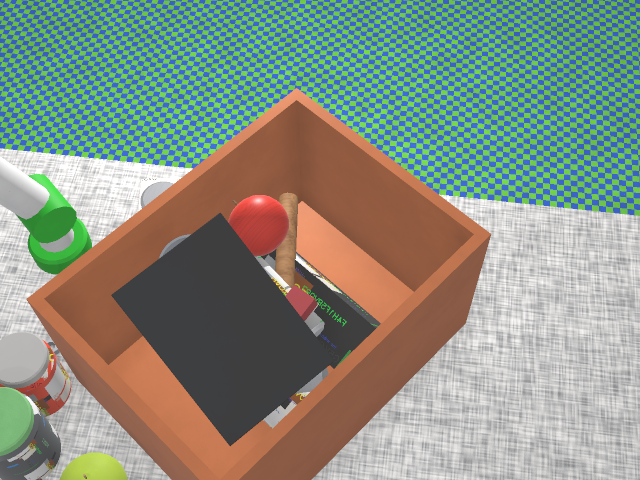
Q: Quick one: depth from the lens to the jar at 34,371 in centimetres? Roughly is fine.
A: I'd estimate 101 cm.
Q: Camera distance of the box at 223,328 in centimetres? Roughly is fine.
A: The box at 223,328 sits about 86 cm away.
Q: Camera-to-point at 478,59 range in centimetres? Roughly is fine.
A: 231 cm, roughly.
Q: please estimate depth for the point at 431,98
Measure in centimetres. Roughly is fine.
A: About 225 cm.
